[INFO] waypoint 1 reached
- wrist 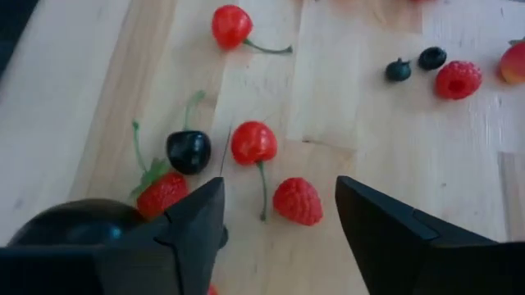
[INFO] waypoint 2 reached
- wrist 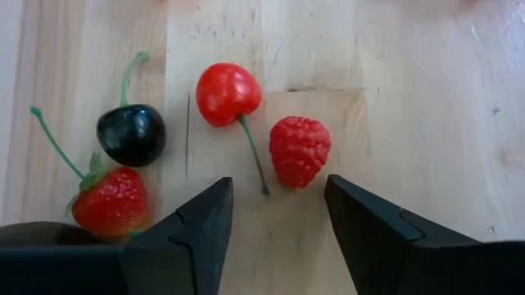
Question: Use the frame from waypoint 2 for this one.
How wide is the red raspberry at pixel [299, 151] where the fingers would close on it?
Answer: 0.022 metres wide.

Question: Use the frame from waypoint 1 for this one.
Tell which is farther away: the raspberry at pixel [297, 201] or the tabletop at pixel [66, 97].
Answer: I think the tabletop.

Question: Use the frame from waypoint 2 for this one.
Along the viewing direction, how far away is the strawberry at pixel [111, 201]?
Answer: I'd estimate 0.099 metres.

